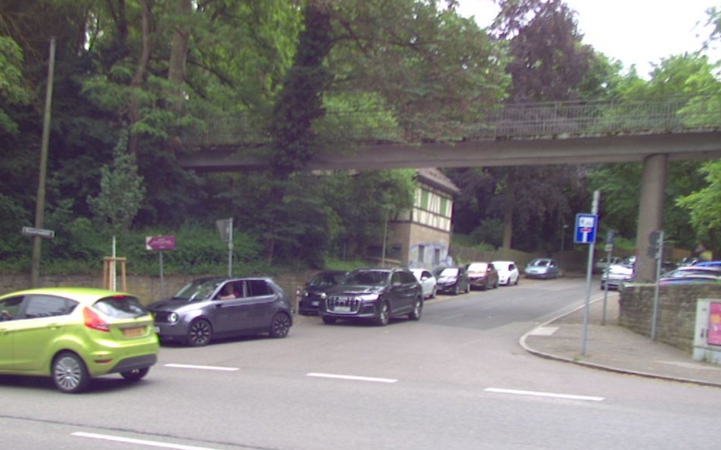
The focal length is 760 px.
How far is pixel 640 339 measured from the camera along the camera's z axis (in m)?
22.4

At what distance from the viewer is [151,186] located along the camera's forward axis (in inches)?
1069

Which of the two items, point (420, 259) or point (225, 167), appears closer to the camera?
point (225, 167)

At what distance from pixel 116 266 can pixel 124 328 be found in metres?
15.1

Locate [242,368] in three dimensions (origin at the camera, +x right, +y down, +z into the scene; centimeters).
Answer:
(-207, 243, 1306)

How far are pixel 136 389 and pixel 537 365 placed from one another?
8447 millimetres

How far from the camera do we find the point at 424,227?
153 ft

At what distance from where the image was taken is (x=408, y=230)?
4462 centimetres

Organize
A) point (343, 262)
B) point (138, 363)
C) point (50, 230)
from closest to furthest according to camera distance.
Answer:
point (138, 363) < point (50, 230) < point (343, 262)

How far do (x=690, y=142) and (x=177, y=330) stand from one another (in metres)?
26.6

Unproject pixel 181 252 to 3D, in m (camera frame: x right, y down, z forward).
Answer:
(-6.11, 0.87, 25.54)

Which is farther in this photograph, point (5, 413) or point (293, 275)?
point (293, 275)

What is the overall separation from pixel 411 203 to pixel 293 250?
8.42m

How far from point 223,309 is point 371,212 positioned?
23.4 metres

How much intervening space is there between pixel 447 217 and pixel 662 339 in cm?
2892

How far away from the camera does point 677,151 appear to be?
32075 mm

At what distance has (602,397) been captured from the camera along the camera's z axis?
10276mm

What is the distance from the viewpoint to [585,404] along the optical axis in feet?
31.3

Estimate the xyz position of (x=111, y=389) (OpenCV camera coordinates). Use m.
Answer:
(-3.29, 2.11, 9.60)

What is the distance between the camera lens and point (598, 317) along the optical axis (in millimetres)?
31117

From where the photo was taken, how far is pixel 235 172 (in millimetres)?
34133

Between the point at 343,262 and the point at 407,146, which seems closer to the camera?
the point at 407,146

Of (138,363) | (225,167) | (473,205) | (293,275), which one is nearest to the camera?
(138,363)
